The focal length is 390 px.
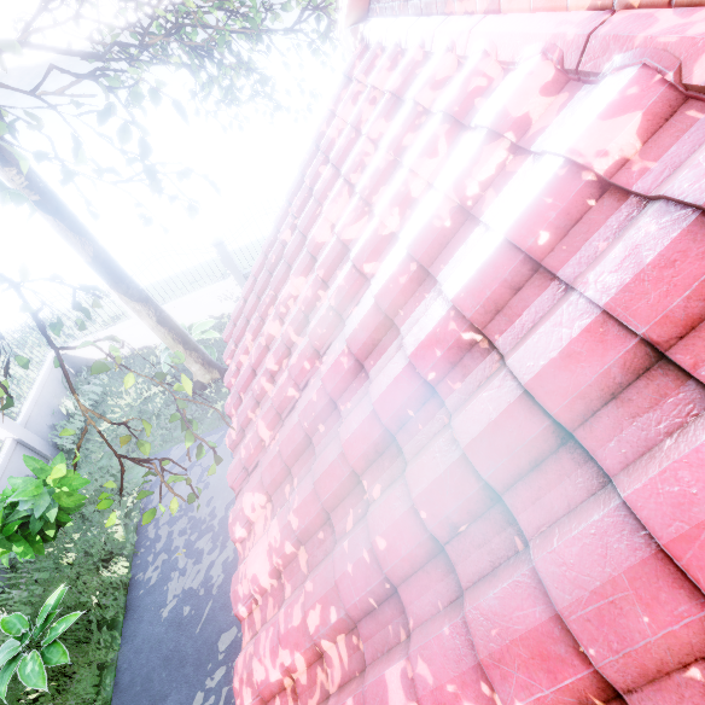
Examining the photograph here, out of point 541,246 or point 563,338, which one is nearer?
point 563,338

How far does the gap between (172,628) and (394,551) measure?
275 inches

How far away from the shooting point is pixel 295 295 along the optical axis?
4308 millimetres

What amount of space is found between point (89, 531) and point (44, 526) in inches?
46.1

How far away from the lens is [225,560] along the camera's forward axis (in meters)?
7.35

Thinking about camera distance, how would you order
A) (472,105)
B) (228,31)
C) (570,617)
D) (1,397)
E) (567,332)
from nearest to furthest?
(570,617), (567,332), (472,105), (1,397), (228,31)

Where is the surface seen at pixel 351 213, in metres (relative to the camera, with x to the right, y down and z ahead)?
(0.00, -1.24, 3.45)

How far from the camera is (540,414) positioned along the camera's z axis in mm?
1517

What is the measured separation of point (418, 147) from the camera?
277 cm

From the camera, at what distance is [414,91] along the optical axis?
3013 millimetres

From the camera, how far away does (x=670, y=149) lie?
1.43 m

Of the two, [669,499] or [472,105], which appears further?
[472,105]

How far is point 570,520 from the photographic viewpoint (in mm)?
1354

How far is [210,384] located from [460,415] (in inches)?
405

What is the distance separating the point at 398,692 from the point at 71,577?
9.17 meters

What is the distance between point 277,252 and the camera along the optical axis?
517cm

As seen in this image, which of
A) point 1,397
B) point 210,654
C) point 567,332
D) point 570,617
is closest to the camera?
point 570,617

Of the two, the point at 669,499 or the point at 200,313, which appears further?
the point at 200,313

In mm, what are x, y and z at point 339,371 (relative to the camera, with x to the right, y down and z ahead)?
(-92, 140, 2934)

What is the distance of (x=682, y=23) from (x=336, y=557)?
3.00 meters

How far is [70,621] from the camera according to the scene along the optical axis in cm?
682

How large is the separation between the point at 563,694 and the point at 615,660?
242mm

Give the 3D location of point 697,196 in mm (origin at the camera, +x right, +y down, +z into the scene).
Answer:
(1120, -508, 1221)
